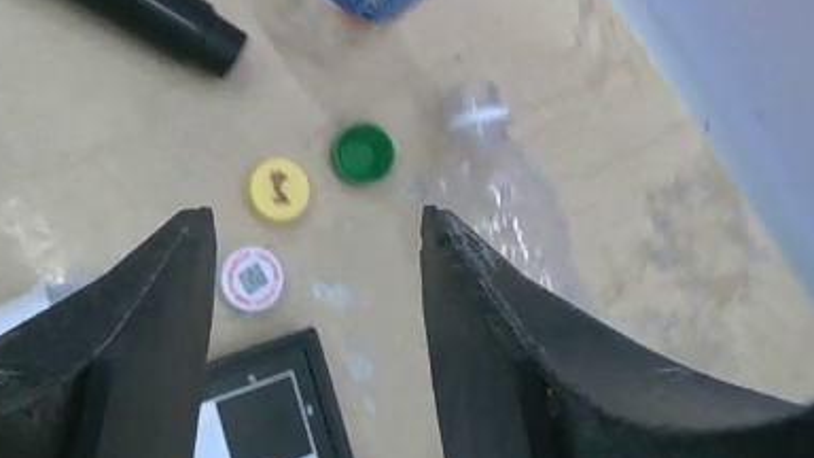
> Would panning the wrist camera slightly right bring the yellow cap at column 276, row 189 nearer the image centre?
no
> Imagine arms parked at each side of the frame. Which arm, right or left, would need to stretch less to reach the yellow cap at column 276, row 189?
left
